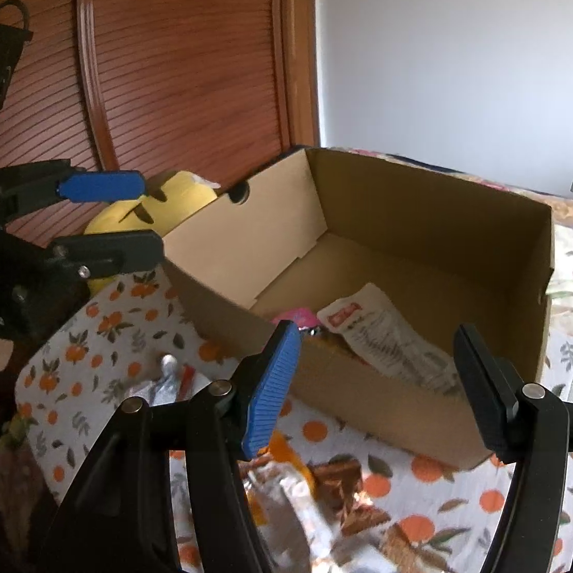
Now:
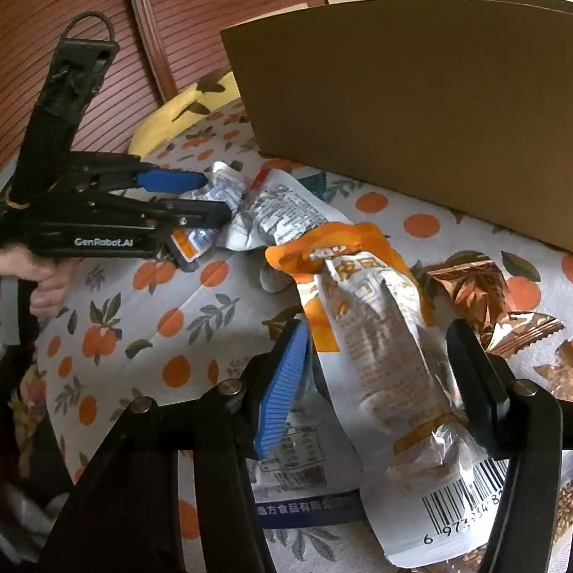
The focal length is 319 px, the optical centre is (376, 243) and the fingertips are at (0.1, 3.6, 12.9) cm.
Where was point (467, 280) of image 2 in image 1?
[337, 480]
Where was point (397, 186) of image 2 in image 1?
[299, 396]
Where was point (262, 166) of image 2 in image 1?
[199, 351]
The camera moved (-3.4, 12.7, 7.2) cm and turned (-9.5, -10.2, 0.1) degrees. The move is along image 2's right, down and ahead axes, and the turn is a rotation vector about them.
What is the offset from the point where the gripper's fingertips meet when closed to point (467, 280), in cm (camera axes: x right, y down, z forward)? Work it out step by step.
In image 1: (337, 480)
Lens distortion: too large to triangulate
Estimated depth ~ 14.0 cm
Right of the camera = (x - centre x) * depth / focal length = (467 - 376) * 14.0 / 319 = 4.0 cm
Down from the camera = (y - centre y) * depth / focal length = (280 - 243) * 14.0 / 319 = 1.6 cm
Offset = (right, down, depth) - fingertips = (4.0, 1.6, 14.0) - (0.1, 3.6, 12.9) = (3.9, -2.0, 1.1) cm
Between the fingers? no
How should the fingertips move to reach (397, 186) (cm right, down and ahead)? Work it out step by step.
In image 1: (299, 396)
Lens distortion: too large to triangulate
Estimated depth ~ 20.2 cm
Right of the camera = (x - centre x) * depth / focal length = (397 - 376) * 20.2 / 319 = 1.3 cm
Down from the camera = (y - centre y) * depth / focal length = (186 - 243) * 20.2 / 319 = -3.6 cm
Offset = (right, down, depth) - fingertips = (1.3, -3.6, 20.2) - (0.1, 3.6, 12.9) = (1.2, -7.2, 7.3) cm
Between the fingers? no
